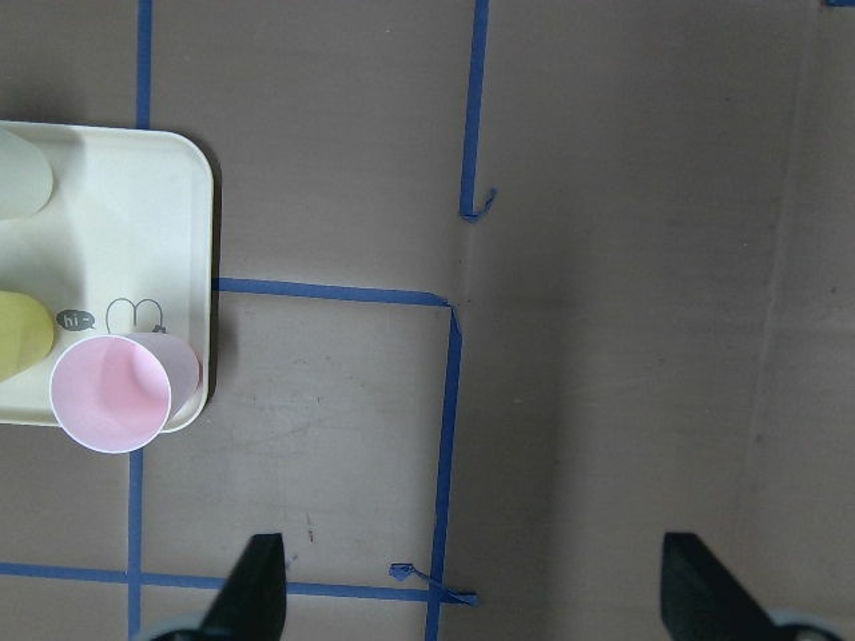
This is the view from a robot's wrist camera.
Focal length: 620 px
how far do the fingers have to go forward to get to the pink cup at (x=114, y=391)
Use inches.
approx. 11.0 in
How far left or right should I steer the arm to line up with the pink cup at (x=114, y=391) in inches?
left by 9.5 in
